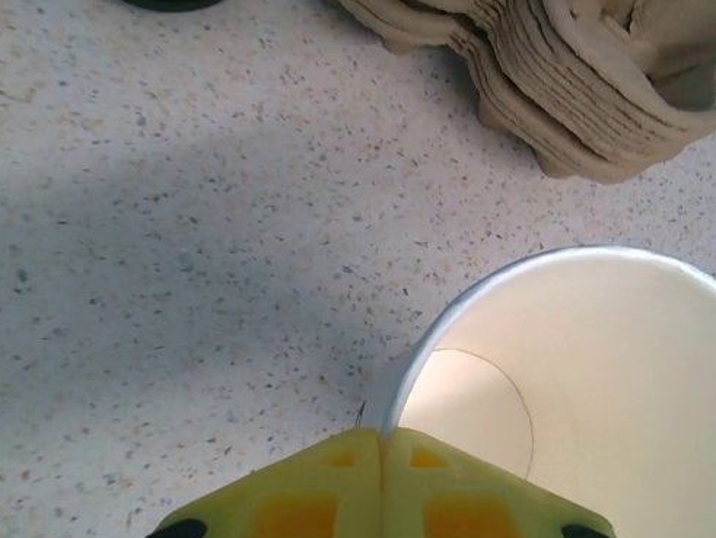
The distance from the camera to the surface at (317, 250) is 0.265 m.
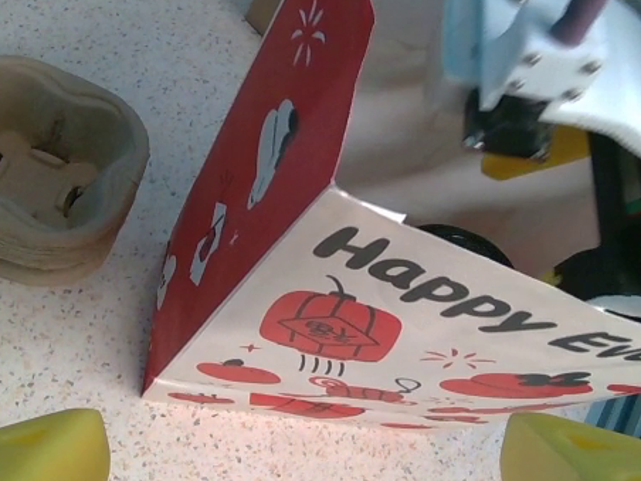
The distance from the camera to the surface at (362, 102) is 0.250 m.
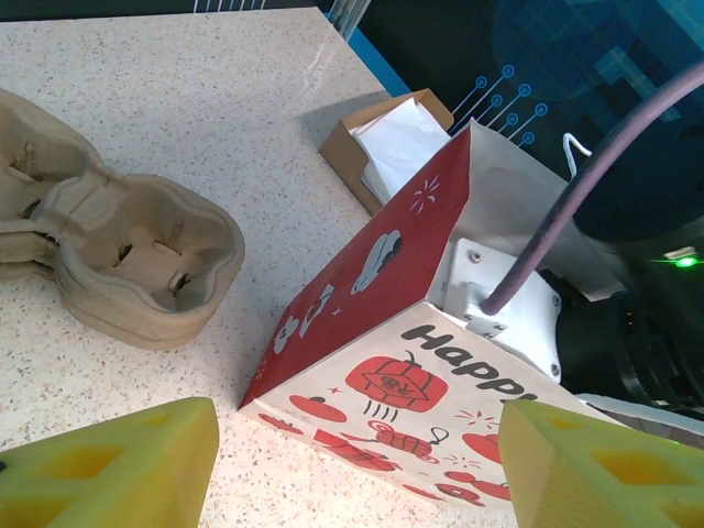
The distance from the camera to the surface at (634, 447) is 0.068 m.
